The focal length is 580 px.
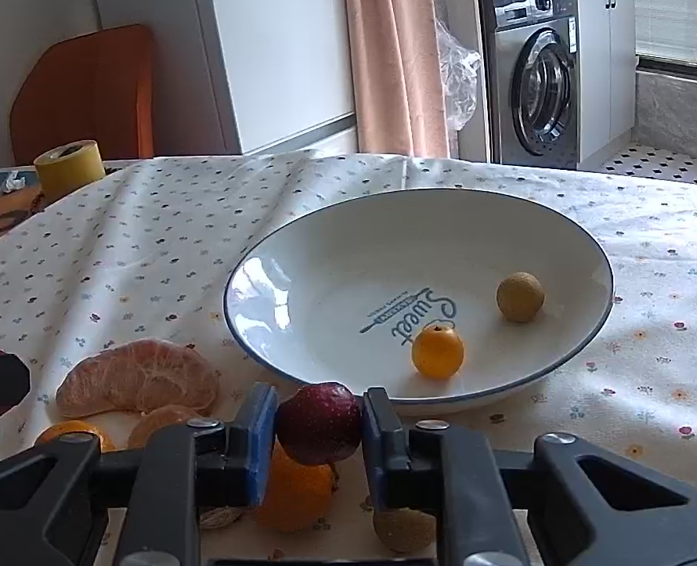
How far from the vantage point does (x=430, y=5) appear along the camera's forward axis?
126.1 cm

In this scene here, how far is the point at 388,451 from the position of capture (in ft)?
0.320

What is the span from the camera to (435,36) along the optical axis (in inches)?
51.27

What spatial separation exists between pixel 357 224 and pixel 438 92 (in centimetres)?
108.9

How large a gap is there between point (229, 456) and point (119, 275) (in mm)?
357

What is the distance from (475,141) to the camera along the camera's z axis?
1658 mm

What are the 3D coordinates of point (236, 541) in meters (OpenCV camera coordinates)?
(-0.044, 0.105, 0.217)

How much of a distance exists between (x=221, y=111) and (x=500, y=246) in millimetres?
880

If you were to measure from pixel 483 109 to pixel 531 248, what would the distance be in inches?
55.59

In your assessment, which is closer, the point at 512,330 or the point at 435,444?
the point at 435,444

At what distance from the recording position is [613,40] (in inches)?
85.07

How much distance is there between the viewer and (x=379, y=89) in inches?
50.93

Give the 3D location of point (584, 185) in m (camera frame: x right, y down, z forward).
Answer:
(0.203, -0.081, 0.467)

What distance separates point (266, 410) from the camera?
116mm

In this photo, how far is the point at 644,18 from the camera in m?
2.339

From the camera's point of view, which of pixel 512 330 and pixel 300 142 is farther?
pixel 300 142

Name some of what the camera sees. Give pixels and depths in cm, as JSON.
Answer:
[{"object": "small orange fruit", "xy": [437, 352], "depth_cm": 27.2}, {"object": "yellow tape roll", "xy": [69, 168], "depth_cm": 59.3}, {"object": "orange chair", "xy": [95, 90], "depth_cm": 117.1}, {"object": "white plate", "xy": [243, 290], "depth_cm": 32.0}, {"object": "brown round fruit", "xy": [521, 297], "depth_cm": 30.2}]

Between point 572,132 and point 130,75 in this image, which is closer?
point 130,75
